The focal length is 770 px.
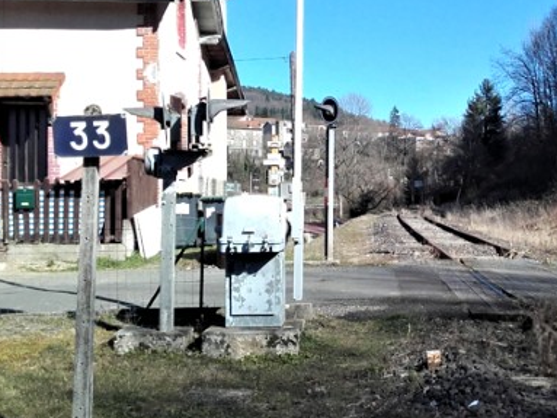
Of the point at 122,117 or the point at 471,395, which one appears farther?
the point at 471,395

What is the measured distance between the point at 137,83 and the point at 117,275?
612 centimetres

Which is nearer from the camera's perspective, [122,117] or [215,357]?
[122,117]

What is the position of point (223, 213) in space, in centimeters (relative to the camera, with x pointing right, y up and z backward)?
(-57, -4, -804)

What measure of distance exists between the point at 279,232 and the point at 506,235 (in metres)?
23.7

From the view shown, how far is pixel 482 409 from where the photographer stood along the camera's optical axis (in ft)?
18.3

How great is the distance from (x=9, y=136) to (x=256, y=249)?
13577mm

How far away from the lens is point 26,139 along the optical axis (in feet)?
64.1

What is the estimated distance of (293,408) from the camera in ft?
19.8

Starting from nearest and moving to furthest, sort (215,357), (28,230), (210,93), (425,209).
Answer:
1. (215,357)
2. (28,230)
3. (210,93)
4. (425,209)

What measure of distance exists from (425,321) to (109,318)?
3.93 m

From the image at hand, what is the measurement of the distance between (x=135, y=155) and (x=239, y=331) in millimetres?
11522

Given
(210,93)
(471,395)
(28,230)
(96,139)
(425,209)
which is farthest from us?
(425,209)

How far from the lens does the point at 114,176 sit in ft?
61.4

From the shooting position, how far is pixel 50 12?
19479 mm

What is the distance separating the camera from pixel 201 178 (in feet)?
87.7

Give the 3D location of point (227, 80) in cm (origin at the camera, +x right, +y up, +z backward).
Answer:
(-216, 547, -3311)

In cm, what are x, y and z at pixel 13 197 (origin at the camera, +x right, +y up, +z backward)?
(-574, 26, -1731)

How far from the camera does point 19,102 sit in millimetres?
19217

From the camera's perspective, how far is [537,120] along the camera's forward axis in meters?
73.7

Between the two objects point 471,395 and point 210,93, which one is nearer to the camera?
point 471,395

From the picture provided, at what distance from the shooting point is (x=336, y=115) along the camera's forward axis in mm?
14202

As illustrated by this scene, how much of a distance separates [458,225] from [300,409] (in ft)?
120
